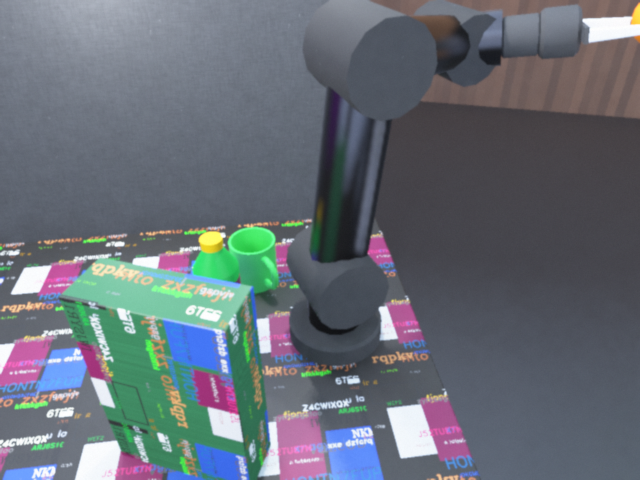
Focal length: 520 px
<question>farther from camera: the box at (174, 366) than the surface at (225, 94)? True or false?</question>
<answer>False.</answer>
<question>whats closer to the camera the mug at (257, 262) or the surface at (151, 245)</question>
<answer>mug at (257, 262)</answer>
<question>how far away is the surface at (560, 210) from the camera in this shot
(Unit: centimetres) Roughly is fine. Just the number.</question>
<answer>236</answer>
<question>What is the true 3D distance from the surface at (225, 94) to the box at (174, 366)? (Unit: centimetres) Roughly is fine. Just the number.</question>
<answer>68</answer>
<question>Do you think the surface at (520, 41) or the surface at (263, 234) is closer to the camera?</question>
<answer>surface at (520, 41)</answer>
